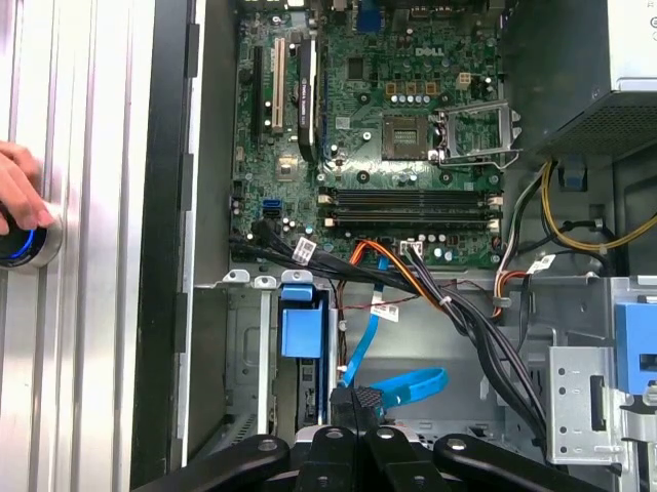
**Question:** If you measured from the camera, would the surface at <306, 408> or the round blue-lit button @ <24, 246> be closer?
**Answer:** The closer one is the surface at <306, 408>.

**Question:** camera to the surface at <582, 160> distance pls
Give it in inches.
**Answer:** Roughly 13.8 inches from the viewpoint.

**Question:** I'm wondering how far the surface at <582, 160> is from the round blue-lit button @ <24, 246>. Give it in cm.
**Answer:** My estimate is 50.6 centimetres.

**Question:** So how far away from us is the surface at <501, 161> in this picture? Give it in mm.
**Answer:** It's about 351 millimetres away.

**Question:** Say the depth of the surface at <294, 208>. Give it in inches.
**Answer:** Around 14.6 inches.

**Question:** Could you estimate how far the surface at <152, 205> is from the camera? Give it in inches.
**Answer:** 8.5 inches from the camera.

